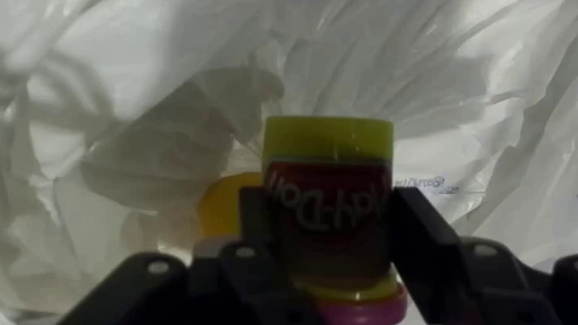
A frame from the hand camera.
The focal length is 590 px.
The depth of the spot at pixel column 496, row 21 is 23.2 centimetres.
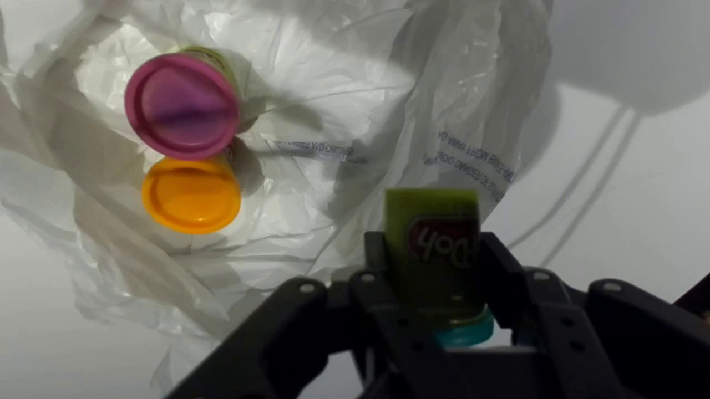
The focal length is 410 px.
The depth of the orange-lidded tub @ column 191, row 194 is 22.2 centimetres.
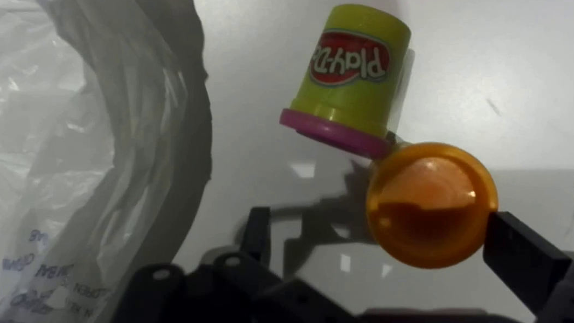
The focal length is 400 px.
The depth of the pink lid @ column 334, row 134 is 15.8 centimetres.
